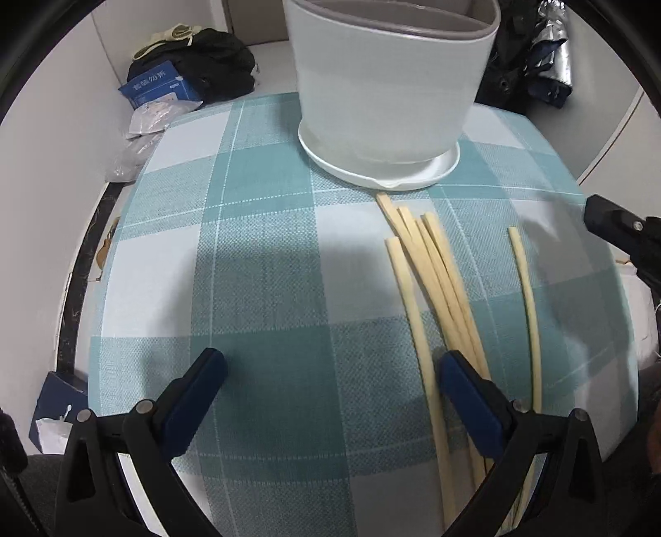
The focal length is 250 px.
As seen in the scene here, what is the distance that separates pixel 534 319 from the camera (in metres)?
0.116

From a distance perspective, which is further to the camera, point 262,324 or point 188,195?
point 188,195

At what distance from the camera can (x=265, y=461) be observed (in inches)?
3.81

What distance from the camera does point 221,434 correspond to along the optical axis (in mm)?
101

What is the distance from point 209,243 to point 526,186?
0.836 feet

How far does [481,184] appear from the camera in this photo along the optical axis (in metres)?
0.162

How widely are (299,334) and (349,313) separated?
0.027 metres

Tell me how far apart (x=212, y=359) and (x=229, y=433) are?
4.0cm

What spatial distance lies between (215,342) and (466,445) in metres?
0.140

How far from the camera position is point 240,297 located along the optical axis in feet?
0.424

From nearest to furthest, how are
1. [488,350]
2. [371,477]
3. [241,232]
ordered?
[371,477], [488,350], [241,232]

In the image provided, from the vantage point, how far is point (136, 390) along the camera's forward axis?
10.6cm

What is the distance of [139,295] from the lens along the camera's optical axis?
12.8 centimetres

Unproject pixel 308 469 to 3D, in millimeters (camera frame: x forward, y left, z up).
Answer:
(96, 10, -88)

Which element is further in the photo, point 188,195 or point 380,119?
point 188,195

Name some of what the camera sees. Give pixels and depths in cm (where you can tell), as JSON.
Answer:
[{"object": "blue box", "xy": [157, 89]}, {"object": "teal checked tablecloth", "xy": [269, 256], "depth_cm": 13.8}, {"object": "white utensil holder", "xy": [388, 83], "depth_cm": 7.6}, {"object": "single chopstick", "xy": [530, 298], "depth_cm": 12.2}]

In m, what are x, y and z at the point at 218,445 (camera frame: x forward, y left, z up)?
(0.098, 0.055, -0.081)

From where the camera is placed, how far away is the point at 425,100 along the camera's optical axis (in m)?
0.082
